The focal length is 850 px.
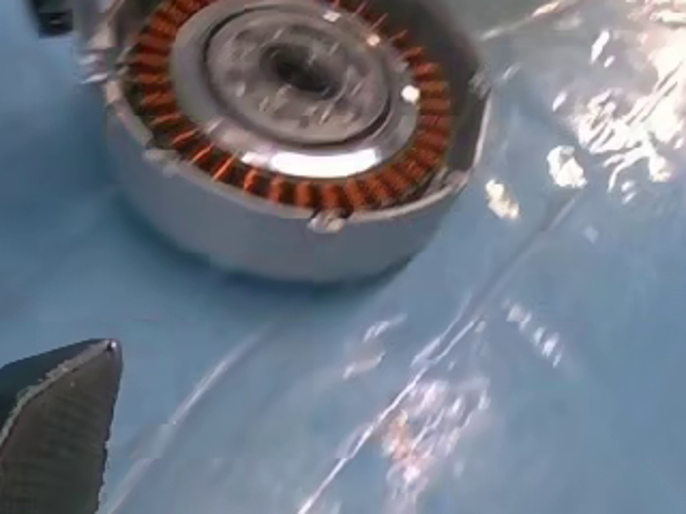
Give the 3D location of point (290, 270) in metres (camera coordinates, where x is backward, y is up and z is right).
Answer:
(-0.187, -0.003, -0.012)

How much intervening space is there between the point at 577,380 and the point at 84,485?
143mm

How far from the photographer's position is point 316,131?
192mm

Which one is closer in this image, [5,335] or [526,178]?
[5,335]

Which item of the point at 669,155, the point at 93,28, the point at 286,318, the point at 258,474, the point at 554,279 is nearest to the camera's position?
the point at 93,28

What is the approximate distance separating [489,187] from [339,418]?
8.7 centimetres

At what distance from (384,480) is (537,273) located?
75 mm

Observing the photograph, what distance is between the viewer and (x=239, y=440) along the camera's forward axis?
17.2cm

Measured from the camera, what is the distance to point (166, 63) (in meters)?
0.190

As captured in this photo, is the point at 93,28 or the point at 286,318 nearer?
the point at 93,28

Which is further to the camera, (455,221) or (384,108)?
(455,221)

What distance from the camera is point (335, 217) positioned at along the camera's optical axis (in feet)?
0.587

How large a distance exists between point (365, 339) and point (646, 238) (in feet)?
0.311

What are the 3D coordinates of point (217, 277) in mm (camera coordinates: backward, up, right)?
(-194, -5, -29)

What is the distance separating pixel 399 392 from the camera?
0.620 feet

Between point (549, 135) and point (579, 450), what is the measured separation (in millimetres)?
101

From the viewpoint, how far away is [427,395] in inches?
7.51

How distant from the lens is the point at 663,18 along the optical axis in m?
0.310

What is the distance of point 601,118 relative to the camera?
0.266 meters

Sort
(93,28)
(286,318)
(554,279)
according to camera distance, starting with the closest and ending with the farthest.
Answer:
(93,28) < (286,318) < (554,279)

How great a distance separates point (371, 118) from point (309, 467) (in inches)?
3.19

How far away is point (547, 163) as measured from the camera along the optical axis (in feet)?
0.809

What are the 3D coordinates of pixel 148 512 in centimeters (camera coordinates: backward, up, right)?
(-15.8, -4.9, -3.7)
